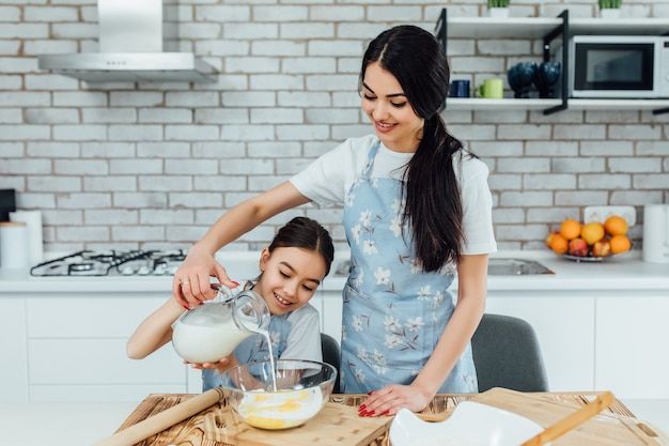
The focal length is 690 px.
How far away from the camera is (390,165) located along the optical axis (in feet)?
5.23

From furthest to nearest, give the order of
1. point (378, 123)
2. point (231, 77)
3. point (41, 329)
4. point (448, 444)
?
point (231, 77) → point (41, 329) → point (378, 123) → point (448, 444)

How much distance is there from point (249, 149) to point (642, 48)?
5.41 ft

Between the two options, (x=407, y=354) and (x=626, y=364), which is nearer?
(x=407, y=354)

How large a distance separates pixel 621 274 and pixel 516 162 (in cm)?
71

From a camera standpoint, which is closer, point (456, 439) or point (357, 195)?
point (456, 439)

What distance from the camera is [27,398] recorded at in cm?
252

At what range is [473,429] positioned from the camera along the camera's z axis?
1.08 metres

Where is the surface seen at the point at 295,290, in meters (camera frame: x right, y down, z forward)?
(-0.08, 0.14, 1.47)

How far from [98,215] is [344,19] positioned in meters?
1.38

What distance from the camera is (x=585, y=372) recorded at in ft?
8.16

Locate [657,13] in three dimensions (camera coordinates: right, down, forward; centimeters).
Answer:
(139, -90, 295)

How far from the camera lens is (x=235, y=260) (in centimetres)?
299

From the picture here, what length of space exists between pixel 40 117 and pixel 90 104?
226 mm

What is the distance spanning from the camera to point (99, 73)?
2.70 meters

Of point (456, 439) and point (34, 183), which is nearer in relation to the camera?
point (456, 439)

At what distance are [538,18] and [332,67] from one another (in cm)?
86

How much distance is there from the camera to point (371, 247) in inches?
61.1

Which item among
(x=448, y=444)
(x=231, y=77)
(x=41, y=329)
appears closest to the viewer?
(x=448, y=444)

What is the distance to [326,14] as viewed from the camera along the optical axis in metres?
2.95

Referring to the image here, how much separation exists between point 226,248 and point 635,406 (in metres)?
2.02

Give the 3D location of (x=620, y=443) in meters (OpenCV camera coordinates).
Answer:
(0.45, 0.35, 1.09)

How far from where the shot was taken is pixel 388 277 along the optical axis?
154 cm
